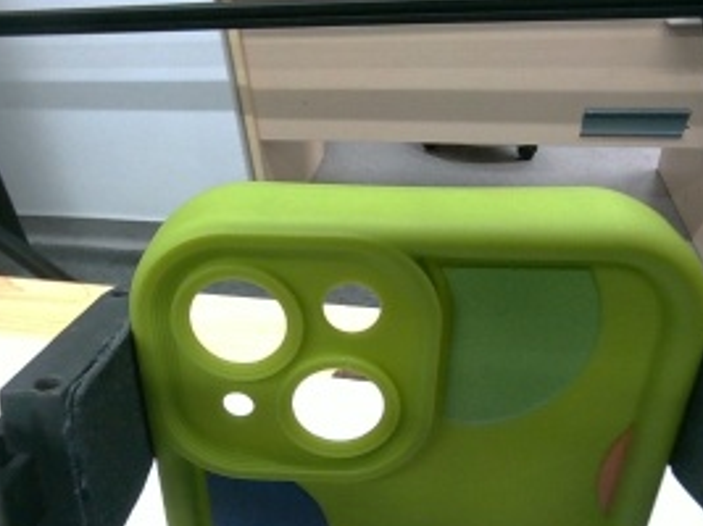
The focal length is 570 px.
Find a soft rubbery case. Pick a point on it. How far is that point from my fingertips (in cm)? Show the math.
Where the fingertips would meet: at (391, 303), depth ≈ 11.2 cm
Soft rubbery case: at (522, 356), depth ≈ 7.7 cm
Ahead = object depth − fingertip depth = 7.7 − 11.2 = -3.5 cm
Right of the fingertips ≈ 1.5 cm
Down from the fingertips ≈ 0.5 cm
Distance = √(ahead² + right² + down²) = √((-3.5)² + 1.5² + 0.5²) = 3.8 cm
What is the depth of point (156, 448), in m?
0.08
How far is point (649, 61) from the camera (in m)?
1.16
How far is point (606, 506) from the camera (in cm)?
8.5
